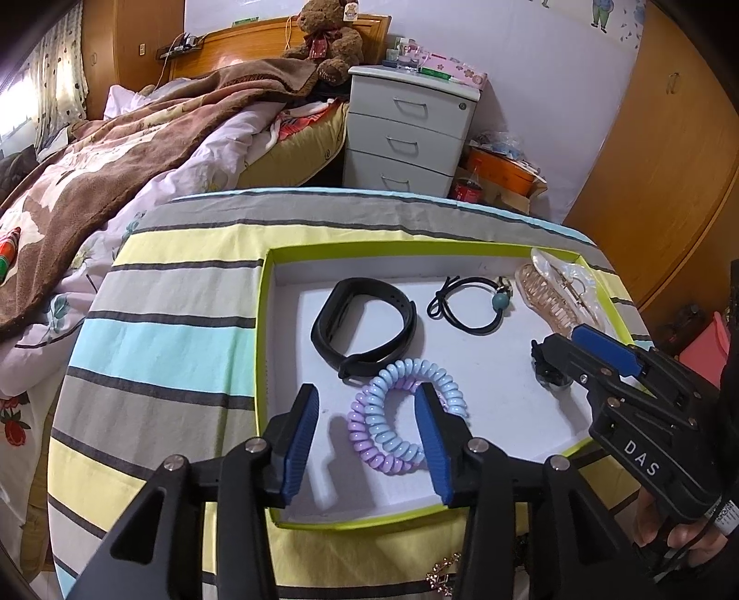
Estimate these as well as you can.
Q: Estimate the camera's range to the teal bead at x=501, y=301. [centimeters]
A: 18.7
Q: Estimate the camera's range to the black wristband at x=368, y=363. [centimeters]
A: 14.2
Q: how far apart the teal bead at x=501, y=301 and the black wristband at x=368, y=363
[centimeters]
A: 11.2
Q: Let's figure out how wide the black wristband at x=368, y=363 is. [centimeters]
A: 5.1
